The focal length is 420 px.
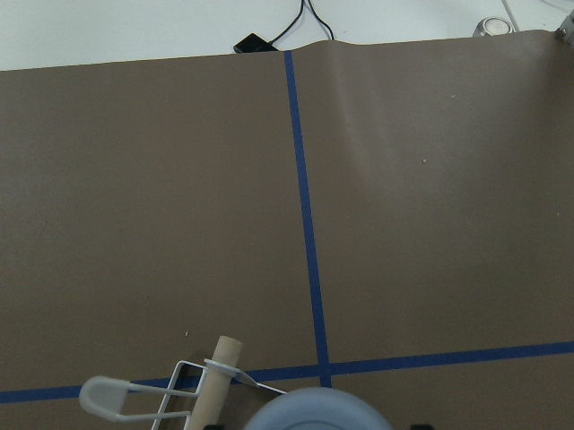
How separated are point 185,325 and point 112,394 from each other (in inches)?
6.74

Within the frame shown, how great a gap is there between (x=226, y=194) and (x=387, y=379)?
0.808 feet

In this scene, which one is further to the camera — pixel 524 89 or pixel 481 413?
pixel 524 89

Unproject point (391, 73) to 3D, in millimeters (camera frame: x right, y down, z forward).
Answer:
(132, -181, 528)

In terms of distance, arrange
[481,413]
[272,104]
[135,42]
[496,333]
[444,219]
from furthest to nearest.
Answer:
[135,42], [272,104], [444,219], [496,333], [481,413]

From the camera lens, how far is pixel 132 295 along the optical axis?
41.2 centimetres

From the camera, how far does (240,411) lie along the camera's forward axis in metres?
0.36

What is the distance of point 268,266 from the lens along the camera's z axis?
0.42 metres

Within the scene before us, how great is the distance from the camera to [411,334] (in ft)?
1.29

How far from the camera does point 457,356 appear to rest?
1.260 ft

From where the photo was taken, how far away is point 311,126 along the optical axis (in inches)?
19.49

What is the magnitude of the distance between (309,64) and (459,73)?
0.19 meters

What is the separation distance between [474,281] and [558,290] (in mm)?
81

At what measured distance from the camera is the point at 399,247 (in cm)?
42.9

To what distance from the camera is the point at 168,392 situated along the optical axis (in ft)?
1.19

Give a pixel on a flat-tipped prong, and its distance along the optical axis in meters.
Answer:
(108,394), 0.227 meters

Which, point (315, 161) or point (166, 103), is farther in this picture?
point (166, 103)

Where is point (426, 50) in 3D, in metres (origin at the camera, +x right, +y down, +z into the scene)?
(0.182, -0.218, 0.545)
